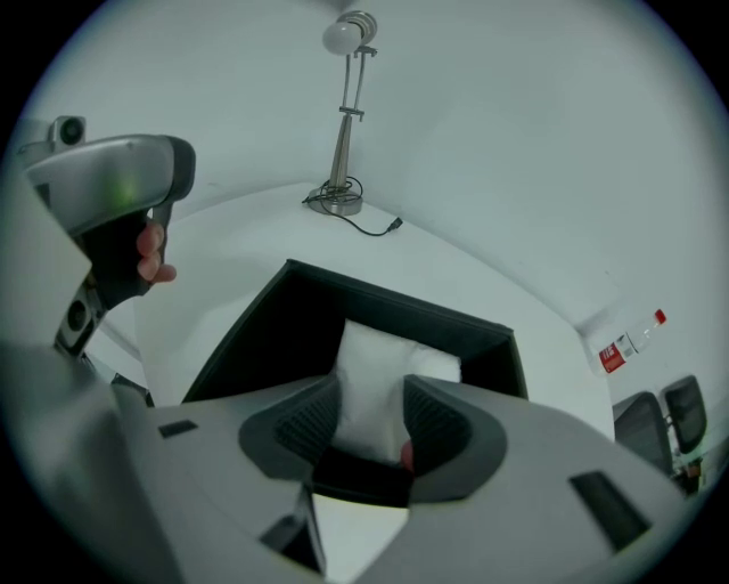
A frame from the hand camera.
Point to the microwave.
This image doesn't seem to have a microwave in it.
